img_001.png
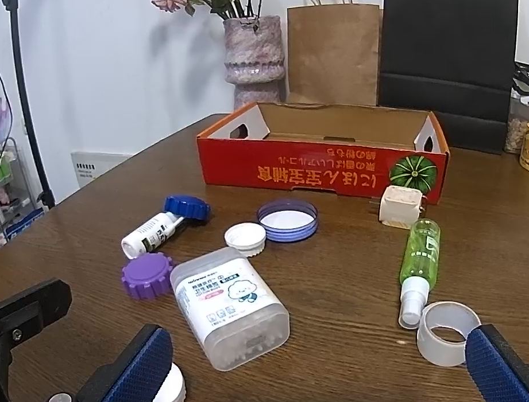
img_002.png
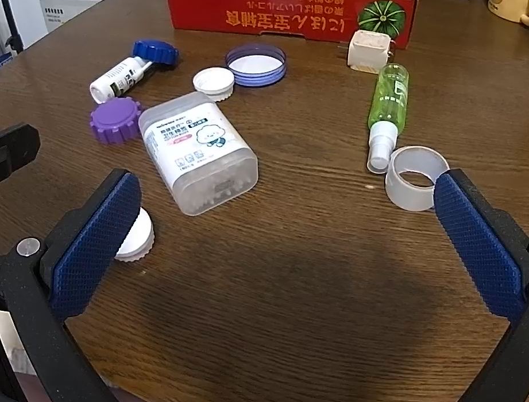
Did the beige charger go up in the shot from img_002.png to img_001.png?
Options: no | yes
no
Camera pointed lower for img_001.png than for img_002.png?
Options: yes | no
no
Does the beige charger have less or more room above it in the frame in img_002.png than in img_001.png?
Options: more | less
less
